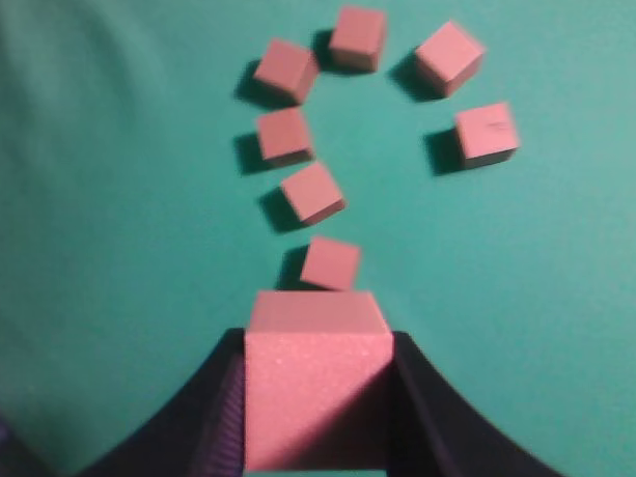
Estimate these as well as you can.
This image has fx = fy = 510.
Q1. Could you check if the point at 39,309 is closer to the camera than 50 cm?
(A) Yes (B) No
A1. (A) Yes

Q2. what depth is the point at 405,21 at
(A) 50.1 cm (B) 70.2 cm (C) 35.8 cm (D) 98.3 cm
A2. (C) 35.8 cm

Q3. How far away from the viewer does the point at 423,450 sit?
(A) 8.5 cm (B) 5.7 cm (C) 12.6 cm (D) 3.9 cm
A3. (A) 8.5 cm

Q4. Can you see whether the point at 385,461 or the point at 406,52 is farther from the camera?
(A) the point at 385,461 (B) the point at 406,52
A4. (B) the point at 406,52

